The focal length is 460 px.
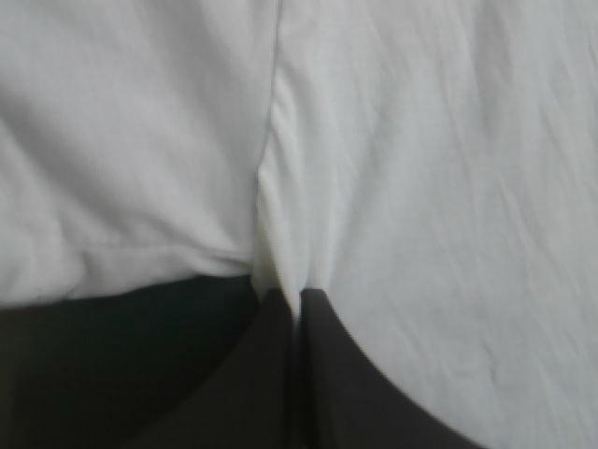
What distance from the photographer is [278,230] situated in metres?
0.123

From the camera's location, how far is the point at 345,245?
0.128 metres

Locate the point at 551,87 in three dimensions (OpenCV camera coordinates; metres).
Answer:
(0.081, -0.036, 0.147)

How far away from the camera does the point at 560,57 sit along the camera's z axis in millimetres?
148

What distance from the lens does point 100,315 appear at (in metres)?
0.116

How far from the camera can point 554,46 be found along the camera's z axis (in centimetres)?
14.8

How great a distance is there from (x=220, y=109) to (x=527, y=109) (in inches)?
3.71

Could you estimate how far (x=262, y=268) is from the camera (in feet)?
0.402

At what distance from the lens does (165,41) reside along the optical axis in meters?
0.122

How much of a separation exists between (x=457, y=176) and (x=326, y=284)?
5.1 centimetres

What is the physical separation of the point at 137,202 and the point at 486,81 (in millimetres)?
107

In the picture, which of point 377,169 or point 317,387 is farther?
point 377,169

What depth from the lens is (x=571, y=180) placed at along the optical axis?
0.146m

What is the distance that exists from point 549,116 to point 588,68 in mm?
22

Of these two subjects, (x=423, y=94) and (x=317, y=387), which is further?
(x=423, y=94)

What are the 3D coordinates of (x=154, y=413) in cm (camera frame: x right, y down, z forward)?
(-3.5, 5.3, 11.6)

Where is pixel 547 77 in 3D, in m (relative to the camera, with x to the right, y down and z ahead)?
(0.079, -0.039, 0.147)

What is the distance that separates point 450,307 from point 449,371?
1.8cm

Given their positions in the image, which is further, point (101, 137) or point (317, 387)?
point (101, 137)

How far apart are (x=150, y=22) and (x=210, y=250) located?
61 millimetres

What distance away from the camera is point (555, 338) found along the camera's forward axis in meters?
0.141
